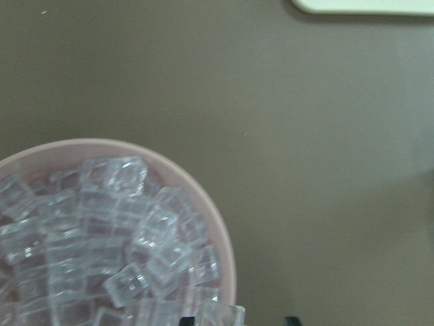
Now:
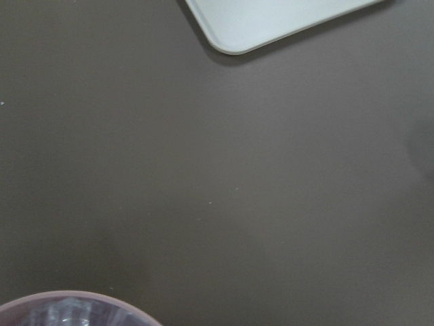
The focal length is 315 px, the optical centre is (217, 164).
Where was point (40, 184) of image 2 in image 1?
[113, 53]
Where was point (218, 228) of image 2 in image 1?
[266, 150]
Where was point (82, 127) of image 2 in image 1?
[164, 14]
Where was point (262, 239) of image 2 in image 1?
[301, 171]
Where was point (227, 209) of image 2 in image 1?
[278, 136]
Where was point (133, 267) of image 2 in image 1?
[185, 159]
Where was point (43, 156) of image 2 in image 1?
[121, 28]
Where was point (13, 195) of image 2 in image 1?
[84, 53]
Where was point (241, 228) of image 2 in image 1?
[285, 156]
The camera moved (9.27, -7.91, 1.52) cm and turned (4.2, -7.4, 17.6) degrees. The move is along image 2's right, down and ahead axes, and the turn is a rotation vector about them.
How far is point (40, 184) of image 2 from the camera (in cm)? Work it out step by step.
Same point in image 1: (113, 53)
Lens distortion: small
Corrected for the turn = (113, 53) rotated by (-4.2, 7.4, -17.6) degrees = (134, 110)
Disparity in x = 134 − 40 = 94 px
Pixels from centre = 134 − 217 = -83 px
Depth = (focal length × move right − pixels from centre × move ahead) / disparity = (315 × 9.27 − (-83) × 1.52) / 94 = (2920.05 − (-126.16)) / 94 = 3046.21 / 94 = 32.4 cm
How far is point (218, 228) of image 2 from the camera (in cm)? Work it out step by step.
Same point in image 1: (266, 150)
Lens distortion: small
Corrected for the turn = (266, 150) rotated by (-4.2, 7.4, -17.6) degrees = (305, 152)
Disparity in x = 305 − 218 = 87 px
Pixels from centre = 305 − 217 = 88 px
Depth = (focal length × move right − pixels from centre × move ahead) / disparity = (315 × 9.27 − 88 × 1.52) / 87 = (2920.05 − 133.76) / 87 = 2786.29 / 87 = 32.0 cm
